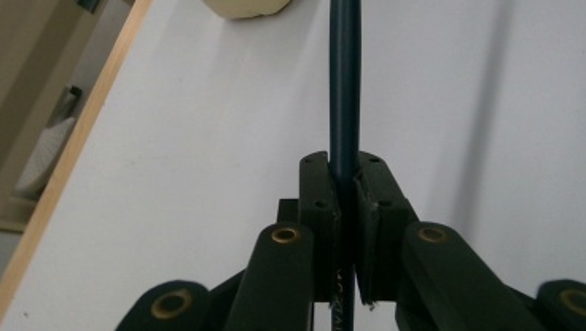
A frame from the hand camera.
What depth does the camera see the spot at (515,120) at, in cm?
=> Its depth is about 14.8 cm.
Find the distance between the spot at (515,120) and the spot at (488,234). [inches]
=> It's about 2.1 in.
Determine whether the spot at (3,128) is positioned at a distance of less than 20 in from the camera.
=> no
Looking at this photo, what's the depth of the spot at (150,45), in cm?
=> Looks like 35.3 cm.
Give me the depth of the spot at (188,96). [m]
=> 0.288 m or so.
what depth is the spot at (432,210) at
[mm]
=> I'd say 156 mm.
